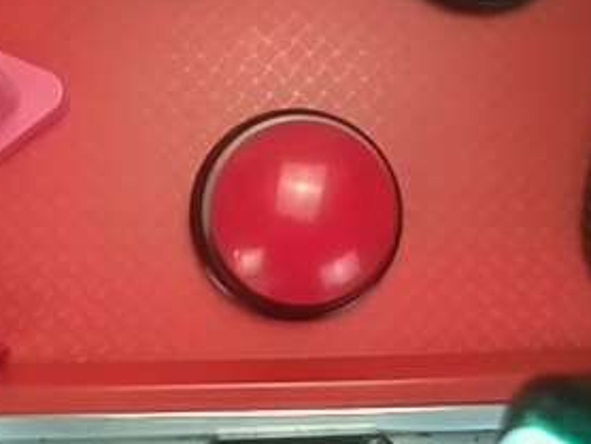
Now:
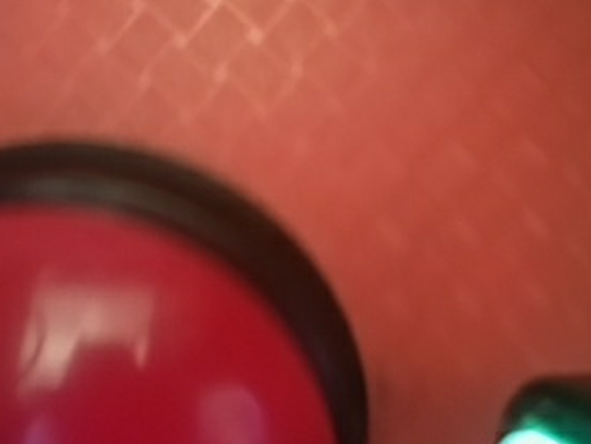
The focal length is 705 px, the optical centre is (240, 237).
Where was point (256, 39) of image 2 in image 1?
[363, 80]
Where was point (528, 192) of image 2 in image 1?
[462, 140]
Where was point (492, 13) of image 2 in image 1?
[449, 75]
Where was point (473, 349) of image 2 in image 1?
[441, 198]
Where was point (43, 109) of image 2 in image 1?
[286, 101]
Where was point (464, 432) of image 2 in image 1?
[438, 230]
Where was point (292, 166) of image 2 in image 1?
[375, 126]
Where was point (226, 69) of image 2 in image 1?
[353, 90]
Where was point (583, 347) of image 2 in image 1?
[484, 200]
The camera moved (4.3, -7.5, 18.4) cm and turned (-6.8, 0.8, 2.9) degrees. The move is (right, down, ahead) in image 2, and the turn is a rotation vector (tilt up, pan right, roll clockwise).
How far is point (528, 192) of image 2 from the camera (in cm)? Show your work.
Match in image 1: (462, 140)
Lens distortion: small
Corrected for the turn = (462, 140) rotated by (6.8, -0.8, -2.9) degrees = (449, 42)
Parallax in y = 42 − 192 = -150 px
Pixels from centre = 42 − 237 = -195 px
Depth = (focal length × move down − pixels from centre × move ahead) ÷ parallax = (705 × (-7.5) − (-195) × 18.4) ÷ (-150) = (-5287.5 − (-3588)) ÷ (-150) = -1699.5 ÷ (-150) = 11.3 cm
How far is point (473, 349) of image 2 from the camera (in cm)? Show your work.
Match in image 1: (441, 198)
Lens distortion: small
Corrected for the turn = (441, 198) rotated by (6.8, -0.8, -2.9) degrees = (429, 103)
Parallax in y = 103 − 349 = -246 px
Pixels from centre = 103 − 237 = -134 px
Depth = (focal length × move down − pixels from centre × move ahead) ÷ parallax = (705 × (-7.5) − (-134) × 18.4) ÷ (-246) = (-5287.5 − (-2465.6)) ÷ (-246) = -2821.9 ÷ (-246) = 11.5 cm
